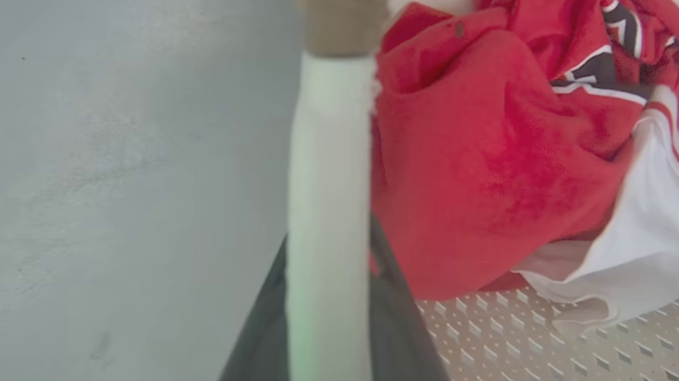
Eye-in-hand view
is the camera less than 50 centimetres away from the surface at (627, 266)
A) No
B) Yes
B)
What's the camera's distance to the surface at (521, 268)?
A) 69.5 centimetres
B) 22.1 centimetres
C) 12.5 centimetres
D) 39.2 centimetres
B)
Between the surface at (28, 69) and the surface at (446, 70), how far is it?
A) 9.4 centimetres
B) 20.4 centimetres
B)
